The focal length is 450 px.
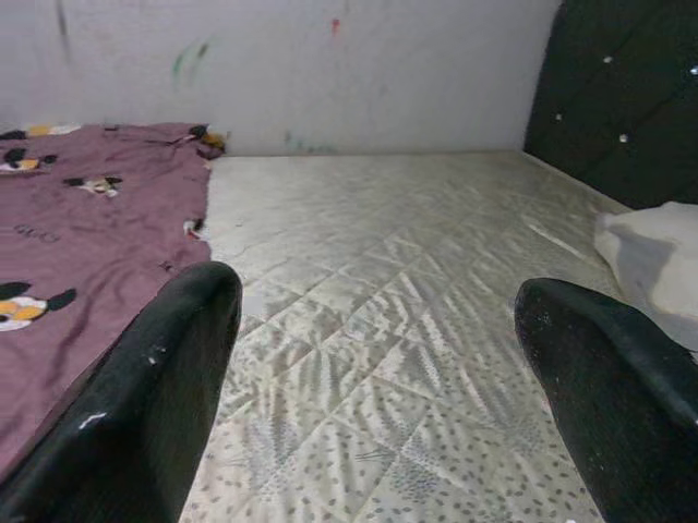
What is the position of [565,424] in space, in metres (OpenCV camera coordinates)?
(0.040, 0.031, 0.083)

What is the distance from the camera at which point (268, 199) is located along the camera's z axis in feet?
3.558

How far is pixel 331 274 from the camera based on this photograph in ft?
2.661

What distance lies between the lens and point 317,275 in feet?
2.641

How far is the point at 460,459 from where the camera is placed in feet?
1.614

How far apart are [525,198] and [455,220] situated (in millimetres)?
281

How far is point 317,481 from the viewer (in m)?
0.464

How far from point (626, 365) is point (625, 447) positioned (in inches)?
0.49

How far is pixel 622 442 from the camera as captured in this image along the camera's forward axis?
2.63 inches

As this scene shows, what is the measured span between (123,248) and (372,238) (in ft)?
1.574

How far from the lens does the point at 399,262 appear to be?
0.861 metres

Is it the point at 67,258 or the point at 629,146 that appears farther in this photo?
the point at 629,146

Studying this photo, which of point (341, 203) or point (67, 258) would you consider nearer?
point (67, 258)

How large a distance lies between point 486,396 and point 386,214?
1.846 feet

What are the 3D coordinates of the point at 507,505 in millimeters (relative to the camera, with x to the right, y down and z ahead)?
(157, 249, 449)

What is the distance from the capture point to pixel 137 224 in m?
0.887

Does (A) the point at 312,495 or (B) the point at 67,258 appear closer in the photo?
(A) the point at 312,495
